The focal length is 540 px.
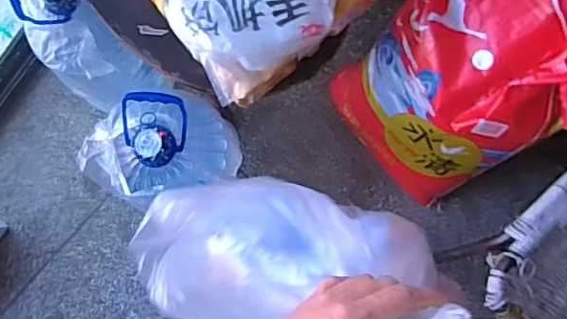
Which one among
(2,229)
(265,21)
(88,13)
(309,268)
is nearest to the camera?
(309,268)

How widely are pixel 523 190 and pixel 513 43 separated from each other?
0.470 m

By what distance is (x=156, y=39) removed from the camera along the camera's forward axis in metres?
0.871

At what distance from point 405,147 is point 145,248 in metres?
0.654

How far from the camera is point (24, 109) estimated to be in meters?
1.259

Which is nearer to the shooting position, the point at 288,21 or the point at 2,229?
the point at 288,21

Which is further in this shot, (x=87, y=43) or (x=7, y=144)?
(x=7, y=144)

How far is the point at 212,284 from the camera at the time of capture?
467 mm

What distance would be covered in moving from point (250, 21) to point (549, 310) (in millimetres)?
706

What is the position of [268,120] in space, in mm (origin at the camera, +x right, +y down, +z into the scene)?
(-43, -91, 1284)

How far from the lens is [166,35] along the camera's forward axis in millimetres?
870

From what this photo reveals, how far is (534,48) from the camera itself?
0.893m

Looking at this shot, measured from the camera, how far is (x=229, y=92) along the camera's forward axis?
29.55 inches

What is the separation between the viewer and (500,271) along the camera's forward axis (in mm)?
967

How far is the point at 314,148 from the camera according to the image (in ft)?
4.273

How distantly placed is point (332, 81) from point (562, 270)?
1.938ft

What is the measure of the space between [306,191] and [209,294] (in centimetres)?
12.8

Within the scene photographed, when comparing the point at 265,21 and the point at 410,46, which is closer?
the point at 265,21

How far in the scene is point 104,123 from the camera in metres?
0.940

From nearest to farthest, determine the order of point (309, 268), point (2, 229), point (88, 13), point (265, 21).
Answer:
point (309, 268)
point (265, 21)
point (88, 13)
point (2, 229)

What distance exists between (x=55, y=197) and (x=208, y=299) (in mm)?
908

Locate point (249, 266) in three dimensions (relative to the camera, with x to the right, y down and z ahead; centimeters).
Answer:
(-2.9, 8.5, 42.2)

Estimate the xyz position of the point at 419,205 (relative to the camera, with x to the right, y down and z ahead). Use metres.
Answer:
(0.297, 0.107, 1.292)
